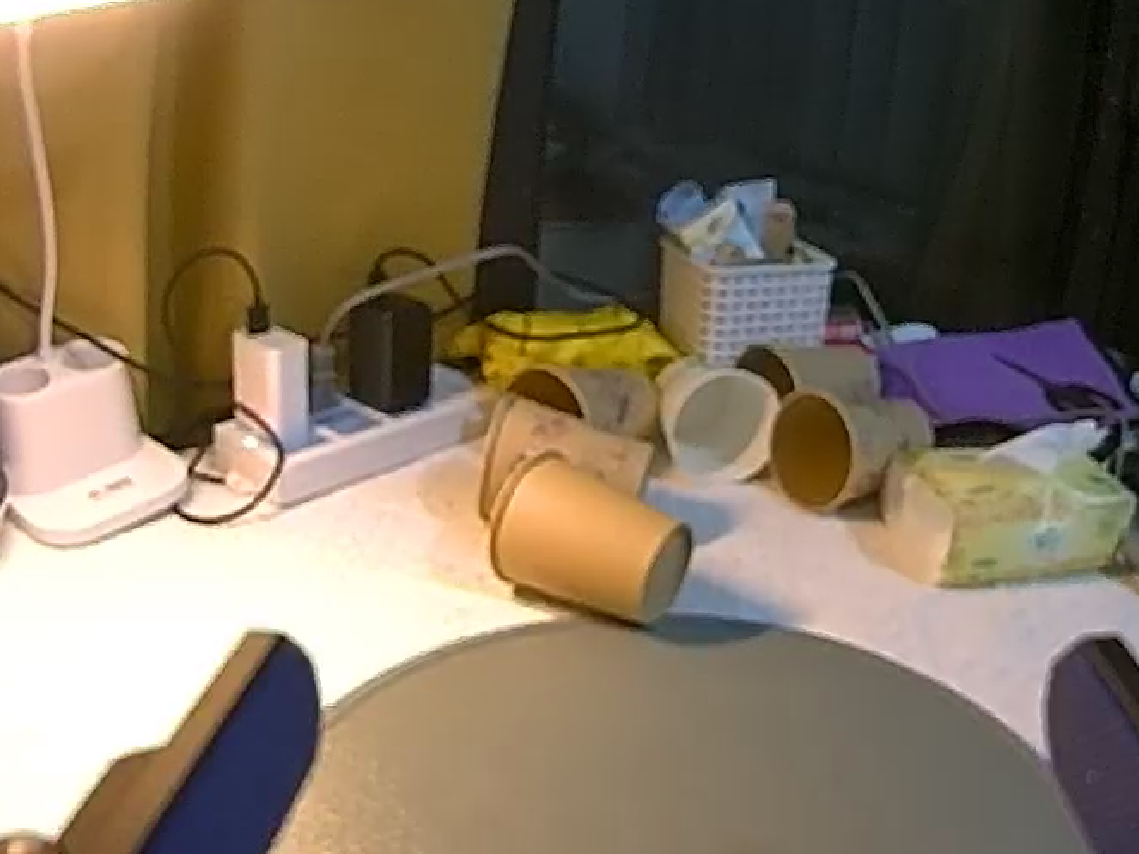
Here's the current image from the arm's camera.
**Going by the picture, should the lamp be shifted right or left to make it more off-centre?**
Left.

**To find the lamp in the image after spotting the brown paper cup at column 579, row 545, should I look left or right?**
Left.

